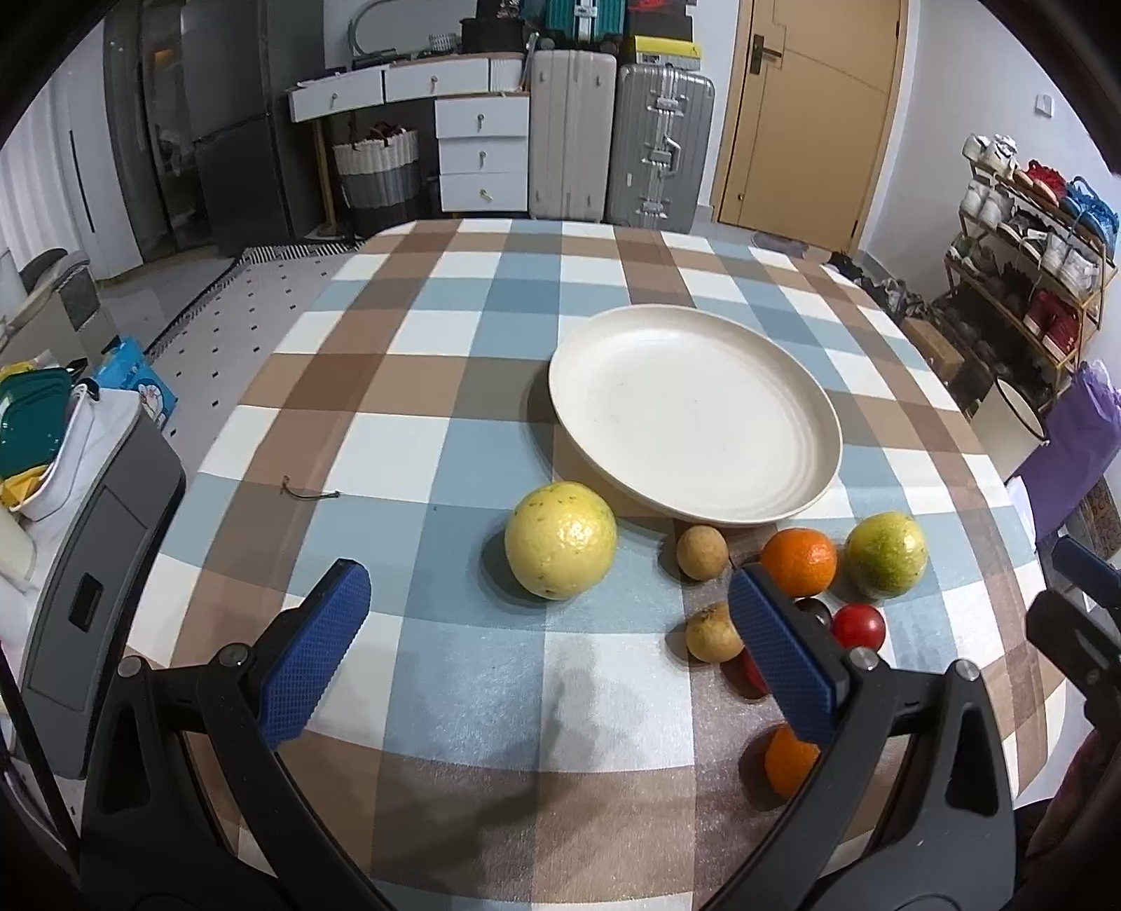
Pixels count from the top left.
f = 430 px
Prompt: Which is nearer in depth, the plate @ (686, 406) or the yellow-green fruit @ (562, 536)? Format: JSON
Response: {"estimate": "yellow-green fruit"}

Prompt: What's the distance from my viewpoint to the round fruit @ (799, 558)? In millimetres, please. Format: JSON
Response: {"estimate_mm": 169}

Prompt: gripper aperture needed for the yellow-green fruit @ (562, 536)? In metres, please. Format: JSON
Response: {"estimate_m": 0.047}

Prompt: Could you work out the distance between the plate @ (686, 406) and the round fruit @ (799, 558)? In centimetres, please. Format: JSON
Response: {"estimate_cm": 13.7}

